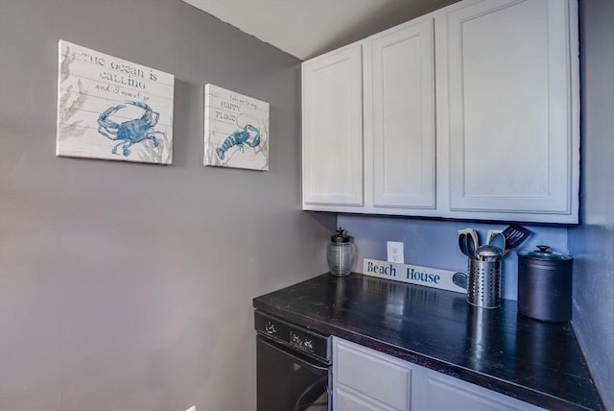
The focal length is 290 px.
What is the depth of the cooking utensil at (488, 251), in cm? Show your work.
Opposite edges: (474, 253), (503, 253)
Actual size ≈ 12.9 cm
Size in the image = 503 − 474 = 29 px
Distance = focal length × actual size ÷ size in the image = 290 × 12.9 ÷ 29 = 129.0 cm
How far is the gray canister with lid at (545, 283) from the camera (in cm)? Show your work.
Opposite edges: (545, 245), (545, 322)
Actual size ≈ 30.5 cm
Size in the image = 322 − 245 = 77 px
Distance = focal length × actual size ÷ size in the image = 290 × 30.5 ÷ 77 = 114.9 cm
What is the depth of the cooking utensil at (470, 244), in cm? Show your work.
Opposite edges: (469, 228), (469, 257)
Actual size ≈ 14.8 cm
Size in the image = 257 − 228 = 29 px
Distance = focal length × actual size ÷ size in the image = 290 × 14.8 ÷ 29 = 148.0 cm
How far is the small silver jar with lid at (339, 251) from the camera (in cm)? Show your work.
Opposite edges: (341, 228), (341, 276)
Actual size ≈ 31.6 cm
Size in the image = 276 − 228 = 48 px
Distance = focal length × actual size ÷ size in the image = 290 × 31.6 ÷ 48 = 190.9 cm
